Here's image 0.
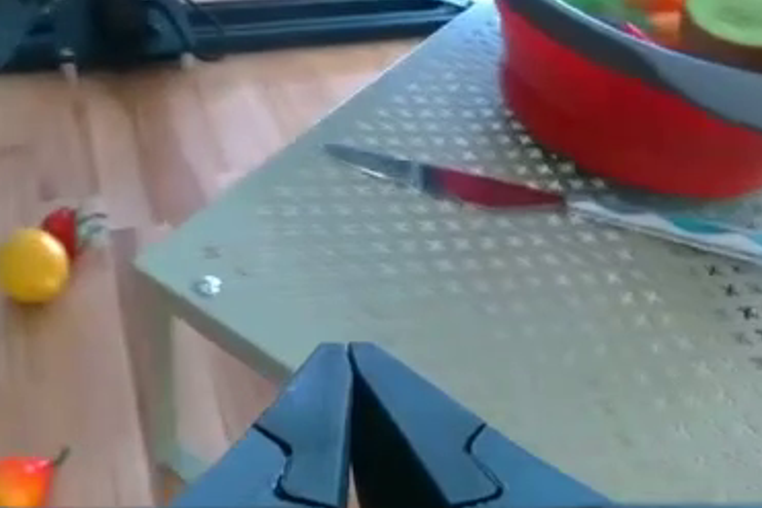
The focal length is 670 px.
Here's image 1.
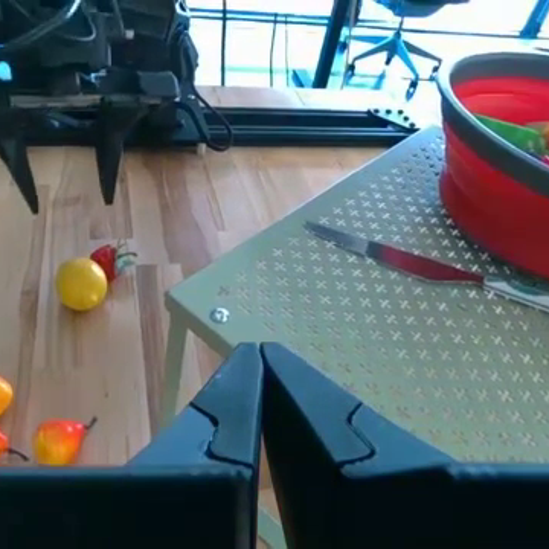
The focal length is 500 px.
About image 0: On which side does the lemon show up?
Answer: Left
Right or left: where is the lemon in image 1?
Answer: Left
